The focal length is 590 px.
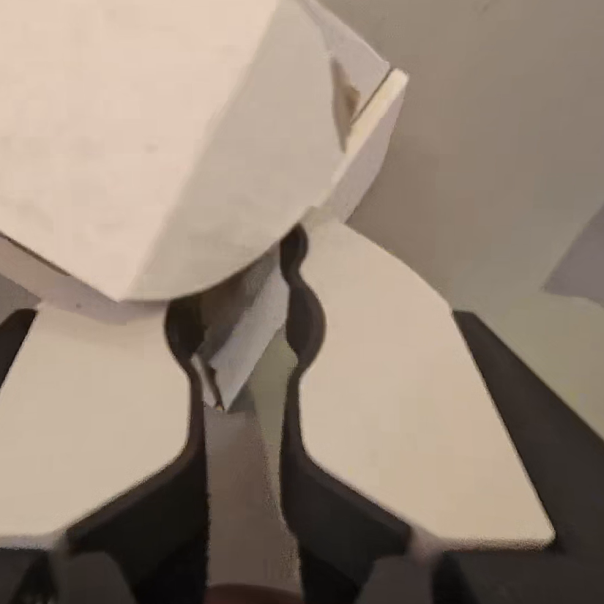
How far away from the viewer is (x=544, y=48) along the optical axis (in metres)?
0.25

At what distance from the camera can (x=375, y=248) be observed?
110 millimetres

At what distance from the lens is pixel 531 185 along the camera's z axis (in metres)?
0.22

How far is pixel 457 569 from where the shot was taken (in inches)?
2.57

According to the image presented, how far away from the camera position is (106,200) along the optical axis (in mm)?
83
